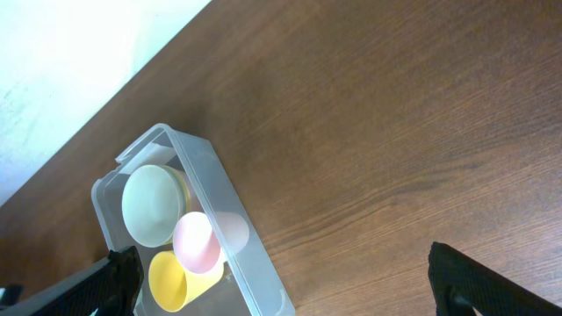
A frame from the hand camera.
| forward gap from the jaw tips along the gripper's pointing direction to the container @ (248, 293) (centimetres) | 15.2 |
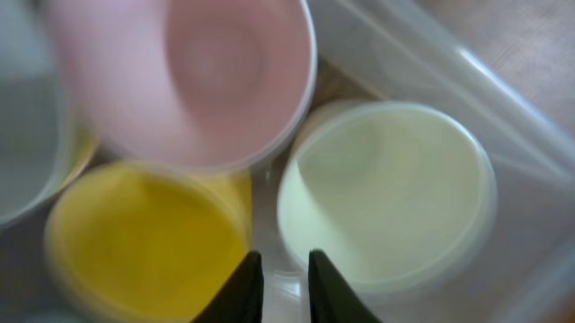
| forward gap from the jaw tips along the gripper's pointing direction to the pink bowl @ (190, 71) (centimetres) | 10.5 |
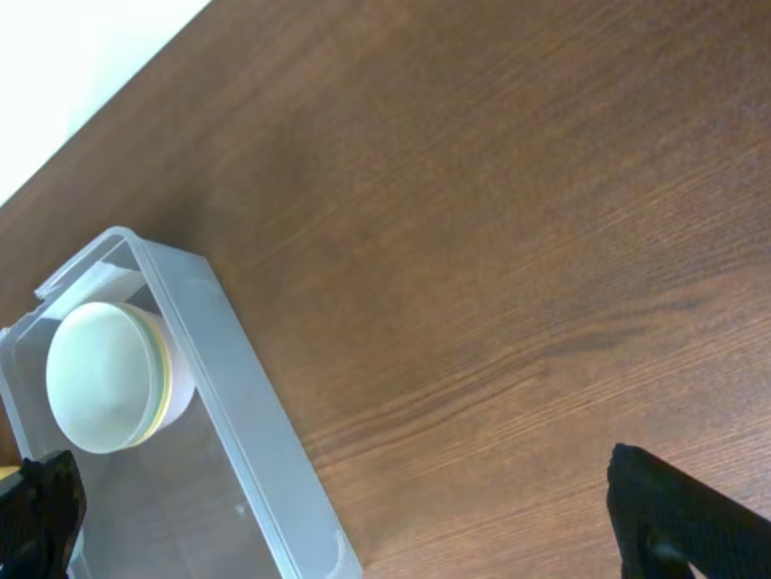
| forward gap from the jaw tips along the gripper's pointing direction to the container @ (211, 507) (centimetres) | 25.8 |
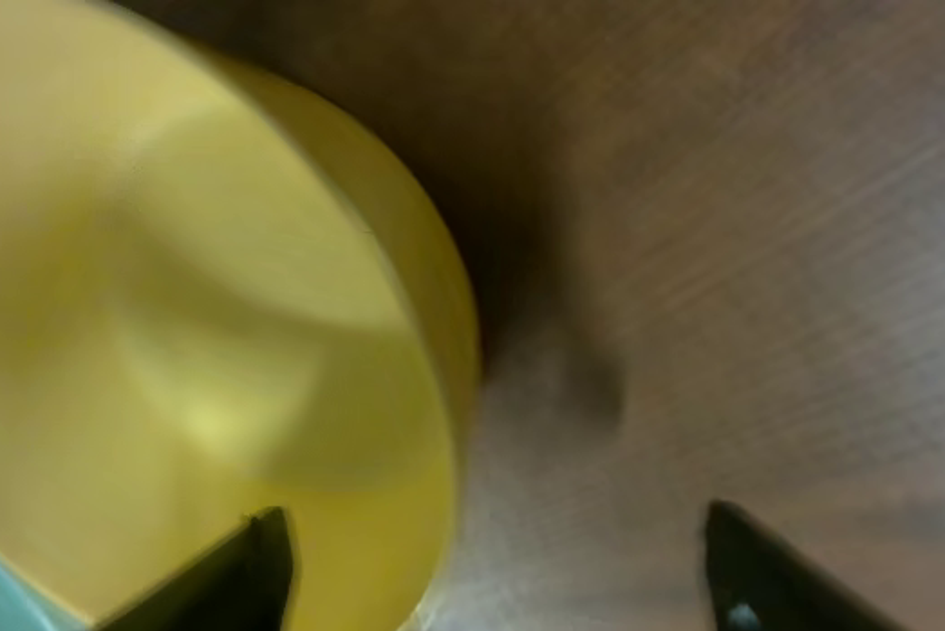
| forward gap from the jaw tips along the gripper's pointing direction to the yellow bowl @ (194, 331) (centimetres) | 4.5 |
